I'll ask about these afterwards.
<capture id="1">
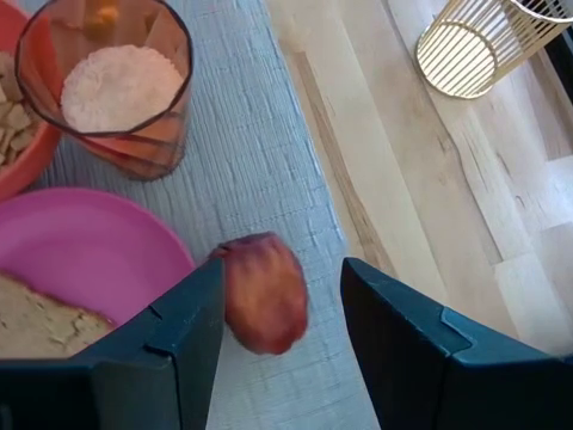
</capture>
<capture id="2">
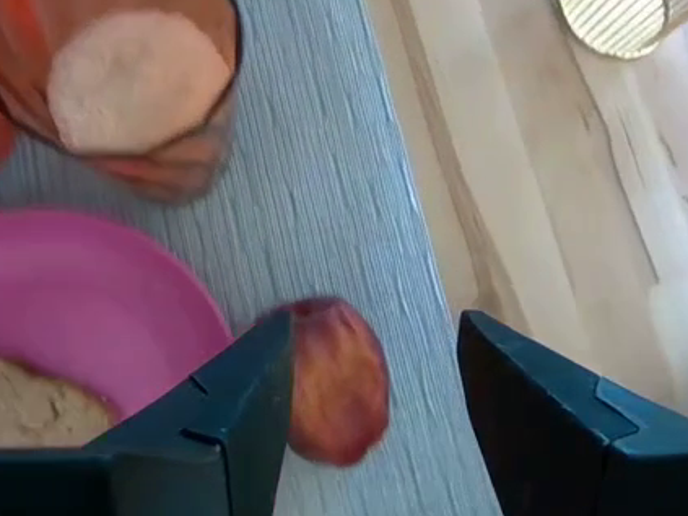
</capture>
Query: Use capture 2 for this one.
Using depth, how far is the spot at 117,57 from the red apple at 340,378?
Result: ~16.5cm
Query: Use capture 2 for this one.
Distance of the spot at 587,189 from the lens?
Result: 32.5cm, roughly.
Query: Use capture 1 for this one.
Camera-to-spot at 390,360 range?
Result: About 8.0cm.
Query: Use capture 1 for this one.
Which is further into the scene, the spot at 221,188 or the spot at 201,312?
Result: The spot at 221,188 is more distant.
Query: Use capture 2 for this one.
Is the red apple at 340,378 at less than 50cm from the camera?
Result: Yep
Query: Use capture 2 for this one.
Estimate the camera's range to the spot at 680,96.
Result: It's 34.5cm away.
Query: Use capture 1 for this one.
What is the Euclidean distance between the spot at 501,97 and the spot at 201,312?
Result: My estimate is 38.7cm.
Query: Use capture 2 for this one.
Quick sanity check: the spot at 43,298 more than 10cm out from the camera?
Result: Yep
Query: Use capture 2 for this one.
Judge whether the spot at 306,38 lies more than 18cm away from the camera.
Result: Yep
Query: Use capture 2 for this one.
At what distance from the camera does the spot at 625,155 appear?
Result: The depth is 33.2cm.
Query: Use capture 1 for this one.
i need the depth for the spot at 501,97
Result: It's 37.1cm away.
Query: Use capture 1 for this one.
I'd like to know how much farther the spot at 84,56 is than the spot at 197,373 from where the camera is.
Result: Close to 13.3cm.
